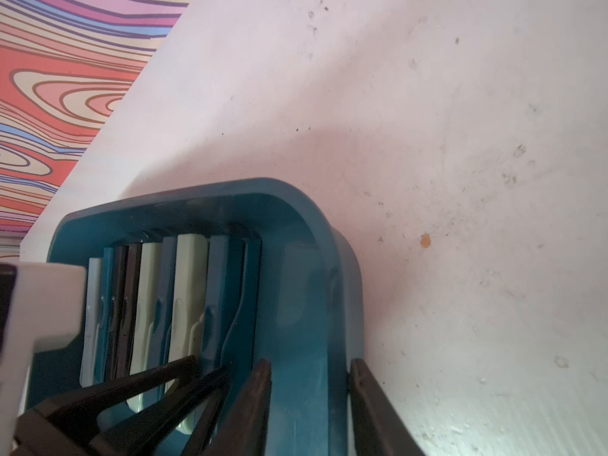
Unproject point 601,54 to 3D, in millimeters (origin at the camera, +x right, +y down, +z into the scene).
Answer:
(142, -77, 118)

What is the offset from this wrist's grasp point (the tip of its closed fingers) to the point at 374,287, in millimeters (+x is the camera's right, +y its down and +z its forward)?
(42, -15, 67)

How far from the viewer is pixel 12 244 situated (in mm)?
638

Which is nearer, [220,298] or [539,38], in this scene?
[539,38]

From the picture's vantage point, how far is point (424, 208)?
15.1 cm

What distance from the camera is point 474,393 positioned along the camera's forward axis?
13.0 cm

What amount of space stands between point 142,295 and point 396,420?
0.815 feet

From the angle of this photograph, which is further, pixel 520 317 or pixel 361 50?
pixel 361 50

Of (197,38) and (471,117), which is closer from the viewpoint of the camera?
(471,117)

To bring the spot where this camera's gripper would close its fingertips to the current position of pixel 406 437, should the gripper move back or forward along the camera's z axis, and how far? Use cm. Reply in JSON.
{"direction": "back", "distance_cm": 3.4}

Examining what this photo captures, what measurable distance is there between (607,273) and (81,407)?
0.876ft

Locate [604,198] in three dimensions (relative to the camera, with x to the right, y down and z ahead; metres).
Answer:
(0.136, -0.012, 0.112)

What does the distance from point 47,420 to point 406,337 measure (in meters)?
0.188

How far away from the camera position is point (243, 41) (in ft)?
0.861

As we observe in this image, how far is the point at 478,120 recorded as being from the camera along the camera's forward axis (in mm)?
142

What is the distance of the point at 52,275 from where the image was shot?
106mm

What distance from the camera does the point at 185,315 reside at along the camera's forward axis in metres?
0.209

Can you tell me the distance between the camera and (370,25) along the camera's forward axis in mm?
186

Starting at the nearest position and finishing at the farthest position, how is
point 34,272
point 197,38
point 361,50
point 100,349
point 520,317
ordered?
1. point 34,272
2. point 520,317
3. point 361,50
4. point 100,349
5. point 197,38

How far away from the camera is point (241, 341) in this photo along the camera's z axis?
20.3cm

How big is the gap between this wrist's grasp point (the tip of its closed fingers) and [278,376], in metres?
0.115

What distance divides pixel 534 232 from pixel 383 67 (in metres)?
0.132

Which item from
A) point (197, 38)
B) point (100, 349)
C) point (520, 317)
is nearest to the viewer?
point (520, 317)

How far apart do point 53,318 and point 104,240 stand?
0.693ft

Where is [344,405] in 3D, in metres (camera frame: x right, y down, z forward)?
(0.015, 0.063, 0.097)

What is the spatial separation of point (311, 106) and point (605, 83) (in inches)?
6.46

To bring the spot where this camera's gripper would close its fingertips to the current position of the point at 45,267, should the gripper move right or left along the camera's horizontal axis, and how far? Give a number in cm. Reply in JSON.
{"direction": "left", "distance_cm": 10.6}
